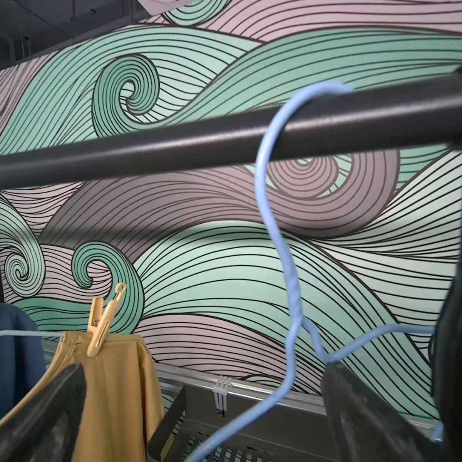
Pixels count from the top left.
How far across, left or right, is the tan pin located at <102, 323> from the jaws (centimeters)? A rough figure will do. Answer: It's 11cm to the left.
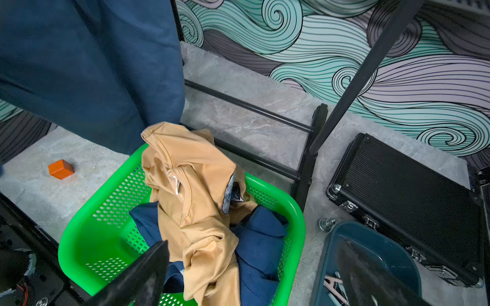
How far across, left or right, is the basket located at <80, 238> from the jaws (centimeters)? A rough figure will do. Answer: It's 29cm to the left.
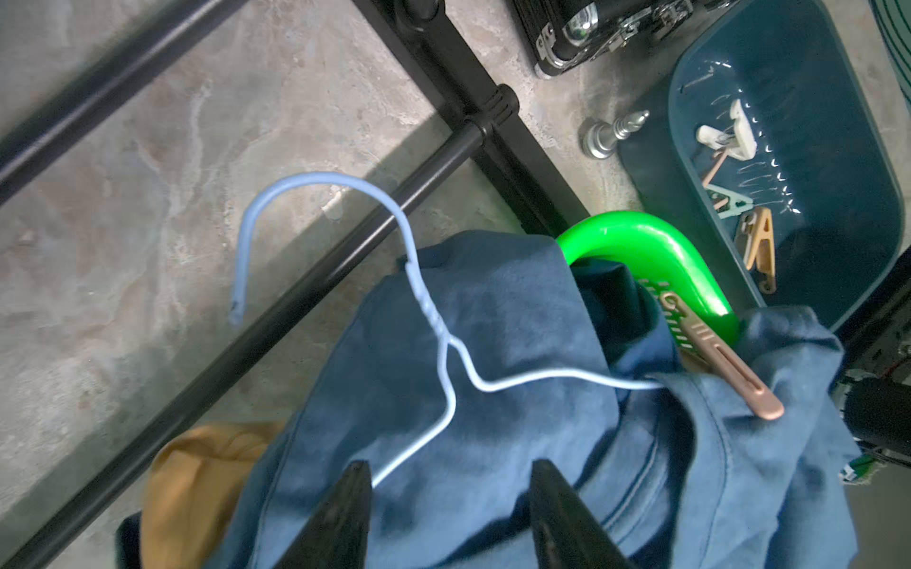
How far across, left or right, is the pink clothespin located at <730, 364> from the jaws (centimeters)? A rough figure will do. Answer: It's 15cm to the right.
